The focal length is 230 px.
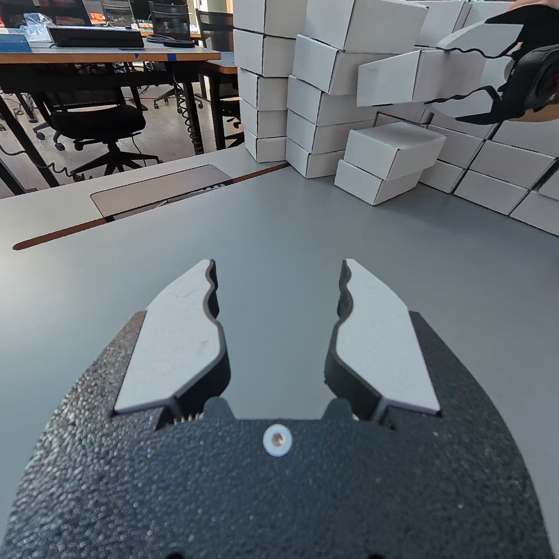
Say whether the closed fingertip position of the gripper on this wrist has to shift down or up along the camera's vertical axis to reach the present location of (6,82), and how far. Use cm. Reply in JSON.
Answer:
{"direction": "up", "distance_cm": 84.3}

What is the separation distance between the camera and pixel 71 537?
0.038 metres

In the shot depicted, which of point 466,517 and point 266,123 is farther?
point 266,123

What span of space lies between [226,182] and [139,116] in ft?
5.463

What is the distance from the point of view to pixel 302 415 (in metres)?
0.210

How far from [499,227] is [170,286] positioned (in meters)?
0.575

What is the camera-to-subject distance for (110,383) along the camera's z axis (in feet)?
0.209

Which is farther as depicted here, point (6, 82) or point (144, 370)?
point (6, 82)

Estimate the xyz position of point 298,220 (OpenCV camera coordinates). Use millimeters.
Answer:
(34, -104, 417)

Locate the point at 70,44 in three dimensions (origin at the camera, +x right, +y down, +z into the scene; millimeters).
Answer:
(-1027, -1157, 1154)

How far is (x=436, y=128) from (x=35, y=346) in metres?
0.717

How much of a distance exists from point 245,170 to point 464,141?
44.5 centimetres

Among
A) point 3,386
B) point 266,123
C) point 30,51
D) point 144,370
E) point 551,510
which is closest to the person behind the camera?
point 144,370

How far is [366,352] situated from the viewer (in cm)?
7.2

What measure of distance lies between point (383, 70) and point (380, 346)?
438 mm

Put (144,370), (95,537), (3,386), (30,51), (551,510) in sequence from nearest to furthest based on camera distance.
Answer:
1. (95,537)
2. (144,370)
3. (551,510)
4. (3,386)
5. (30,51)

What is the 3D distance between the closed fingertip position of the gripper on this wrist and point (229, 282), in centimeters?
18.1

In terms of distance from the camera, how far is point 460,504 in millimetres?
41

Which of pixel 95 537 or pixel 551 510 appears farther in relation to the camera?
pixel 551 510

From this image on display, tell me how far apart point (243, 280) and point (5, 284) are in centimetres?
29.1

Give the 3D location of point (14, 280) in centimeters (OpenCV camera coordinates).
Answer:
(-33.1, 0.1, 29.3)

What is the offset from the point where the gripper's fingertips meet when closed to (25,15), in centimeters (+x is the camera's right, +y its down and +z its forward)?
(-135.3, -139.7, 110.8)

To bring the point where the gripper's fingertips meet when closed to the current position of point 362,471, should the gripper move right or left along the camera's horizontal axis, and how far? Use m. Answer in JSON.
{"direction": "right", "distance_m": 0.016}

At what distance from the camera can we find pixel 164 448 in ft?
0.156

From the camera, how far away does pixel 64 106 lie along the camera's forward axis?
1610 mm

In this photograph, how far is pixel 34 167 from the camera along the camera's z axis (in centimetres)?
200.0

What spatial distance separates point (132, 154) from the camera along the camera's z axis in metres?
1.861
